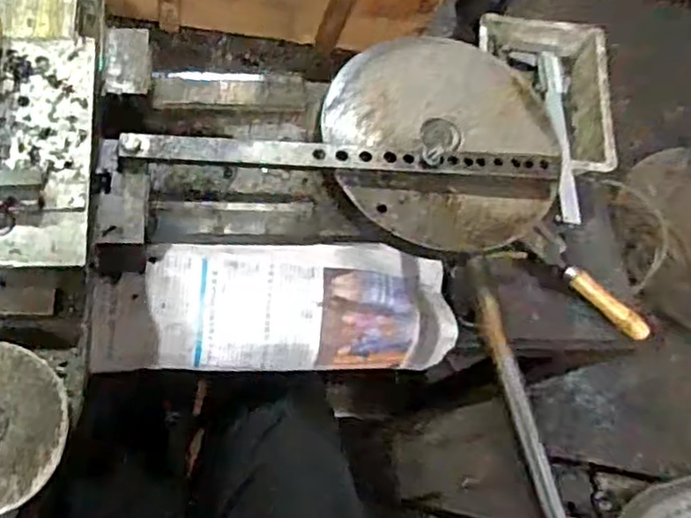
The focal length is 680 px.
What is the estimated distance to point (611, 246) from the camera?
1.55 m

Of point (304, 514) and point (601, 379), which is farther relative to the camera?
point (601, 379)

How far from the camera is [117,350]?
0.59 meters

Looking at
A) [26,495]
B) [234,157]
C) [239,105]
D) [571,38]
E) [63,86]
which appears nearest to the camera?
[26,495]

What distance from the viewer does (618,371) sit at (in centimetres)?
159.8

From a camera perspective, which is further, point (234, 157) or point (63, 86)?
point (234, 157)

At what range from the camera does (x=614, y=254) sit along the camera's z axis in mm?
1537

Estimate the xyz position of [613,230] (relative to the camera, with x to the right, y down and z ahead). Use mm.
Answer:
(508, -65, 1550)

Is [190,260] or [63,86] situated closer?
[63,86]

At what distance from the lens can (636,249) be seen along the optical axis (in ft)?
5.03

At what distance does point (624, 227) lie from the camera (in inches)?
60.48

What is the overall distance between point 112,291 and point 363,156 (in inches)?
9.45

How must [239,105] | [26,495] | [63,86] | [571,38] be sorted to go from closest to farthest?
[26,495]
[63,86]
[239,105]
[571,38]

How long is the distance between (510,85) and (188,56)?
321 mm

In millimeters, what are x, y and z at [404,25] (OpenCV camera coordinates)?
(54, -235, 706)

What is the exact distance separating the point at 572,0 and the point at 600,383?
1009mm

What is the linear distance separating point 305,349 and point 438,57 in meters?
0.27

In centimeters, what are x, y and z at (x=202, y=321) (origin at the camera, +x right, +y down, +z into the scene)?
(-12.8, 5.5, 59.7)

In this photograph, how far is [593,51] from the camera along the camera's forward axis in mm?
777

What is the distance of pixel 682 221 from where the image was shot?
5.517ft

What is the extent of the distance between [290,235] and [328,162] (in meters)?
0.07

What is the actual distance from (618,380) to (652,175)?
46.6 cm

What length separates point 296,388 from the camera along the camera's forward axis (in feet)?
2.12
